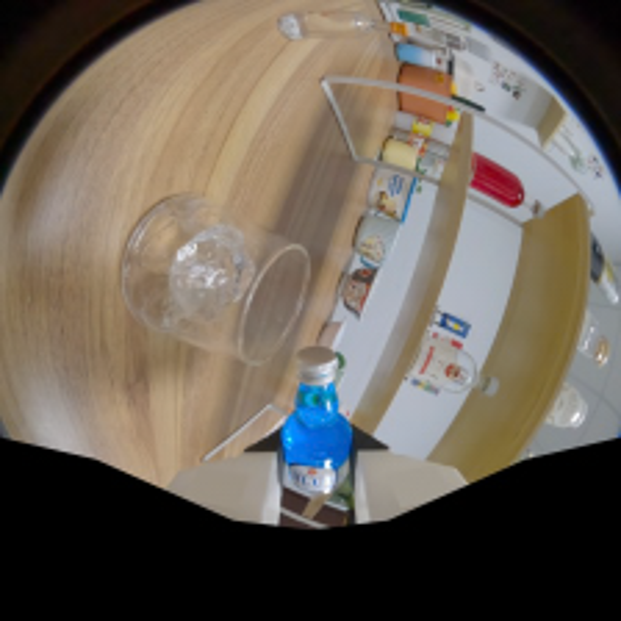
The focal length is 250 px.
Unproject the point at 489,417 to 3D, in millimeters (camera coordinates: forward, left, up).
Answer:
(227, -232, -137)

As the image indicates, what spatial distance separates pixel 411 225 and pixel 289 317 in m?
2.02

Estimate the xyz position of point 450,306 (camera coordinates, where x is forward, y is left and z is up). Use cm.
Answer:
(178.5, -116.6, 4.9)

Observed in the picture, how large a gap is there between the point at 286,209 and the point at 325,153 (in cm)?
10.2

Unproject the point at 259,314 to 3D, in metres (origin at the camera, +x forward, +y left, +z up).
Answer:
(0.147, 0.032, -0.002)

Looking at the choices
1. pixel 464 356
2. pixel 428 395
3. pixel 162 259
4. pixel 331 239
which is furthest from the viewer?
pixel 428 395

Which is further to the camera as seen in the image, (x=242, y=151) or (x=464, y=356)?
(x=464, y=356)

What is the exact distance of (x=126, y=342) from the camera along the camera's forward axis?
11.4 centimetres

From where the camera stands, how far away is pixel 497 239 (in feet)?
5.16

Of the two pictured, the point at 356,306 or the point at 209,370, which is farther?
the point at 356,306

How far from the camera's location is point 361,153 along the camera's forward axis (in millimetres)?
374

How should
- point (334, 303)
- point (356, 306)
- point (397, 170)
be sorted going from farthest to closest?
point (334, 303) > point (356, 306) > point (397, 170)

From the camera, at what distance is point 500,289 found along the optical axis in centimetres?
161.5

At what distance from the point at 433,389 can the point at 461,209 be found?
2135mm

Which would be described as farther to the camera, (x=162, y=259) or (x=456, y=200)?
(x=456, y=200)

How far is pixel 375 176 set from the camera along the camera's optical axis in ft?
1.67

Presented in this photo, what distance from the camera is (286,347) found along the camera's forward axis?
1.356ft

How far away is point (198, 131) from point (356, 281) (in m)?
0.50

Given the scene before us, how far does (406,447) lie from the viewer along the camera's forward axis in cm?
198.5

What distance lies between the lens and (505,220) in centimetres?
141.5

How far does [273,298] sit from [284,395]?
43.3 centimetres

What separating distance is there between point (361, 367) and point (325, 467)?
80.87 inches

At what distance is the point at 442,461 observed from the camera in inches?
11.24
